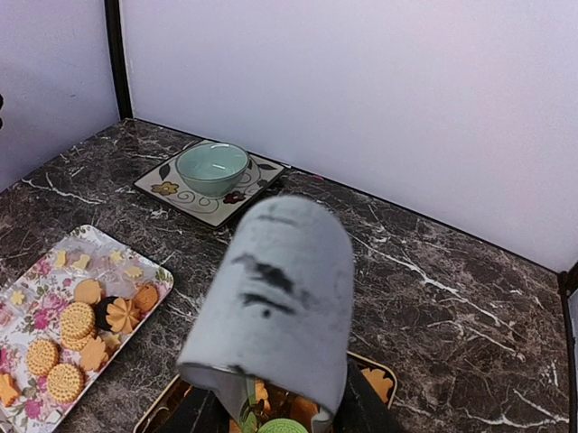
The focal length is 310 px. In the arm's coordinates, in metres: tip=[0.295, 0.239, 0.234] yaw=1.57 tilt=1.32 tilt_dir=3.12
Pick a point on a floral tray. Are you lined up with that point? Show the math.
Floral tray: at (47, 286)
Spot straight below the gripper: (281, 374)
Error right in the image ≈ -0.314 m
Error up in the image ≈ 0.162 m
Image right, in the arm's axes = (cos(yaw), sin(yaw)) = (cos(1.57), sin(1.57)) = (0.001, 1.000)
Image up, in the arm's axes = (-sin(yaw), cos(yaw)) = (-1.000, 0.001)
Move = error right * image right + error up * image up = -0.314 * (0.001, 1.000) + 0.162 * (-1.000, 0.001) = (-0.162, -0.314) m
New position = tip + move = (0.295, 0.239) + (-0.162, -0.314) = (0.133, -0.075) m
Length of the move = sqrt((-0.162)^2 + (-0.314)^2) = 0.353 m
Lined up (within 0.02 m)? 0.353 >= 0.02, so no
